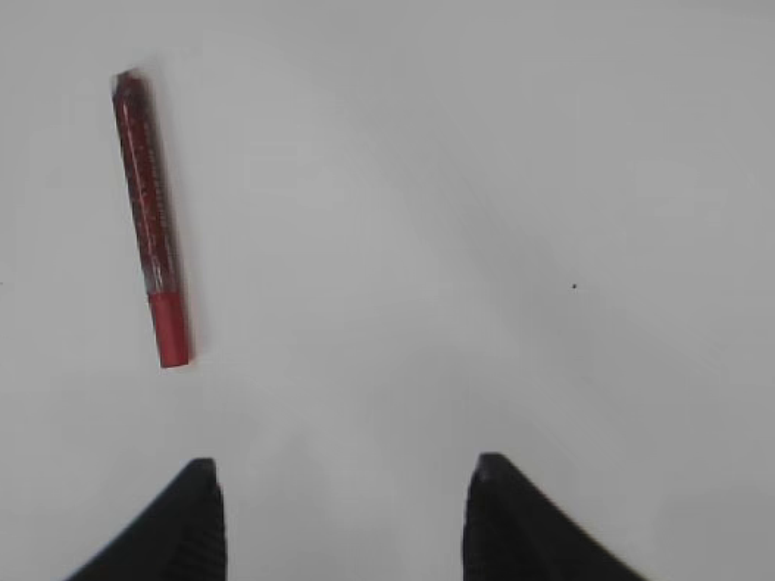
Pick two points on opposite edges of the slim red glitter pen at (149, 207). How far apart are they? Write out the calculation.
Real span ≈ 12.7 cm
Edges: (127, 73), (176, 364)
Span in pixels = √((176 − 127)² + (364 − 73)²) = 295 px
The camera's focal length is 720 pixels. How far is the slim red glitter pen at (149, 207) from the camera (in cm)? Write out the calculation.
Distance = focal length × real span / span in pixels = 720 × 12.7 / 295 = 31.0 cm
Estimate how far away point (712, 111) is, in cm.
27.6
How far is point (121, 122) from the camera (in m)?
0.312
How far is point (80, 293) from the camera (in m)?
0.335
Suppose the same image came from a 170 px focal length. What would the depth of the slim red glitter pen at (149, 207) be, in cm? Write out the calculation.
Distance = focal length × real span / span in pixels = 170 × 12.7 / 295 = 7.3 cm
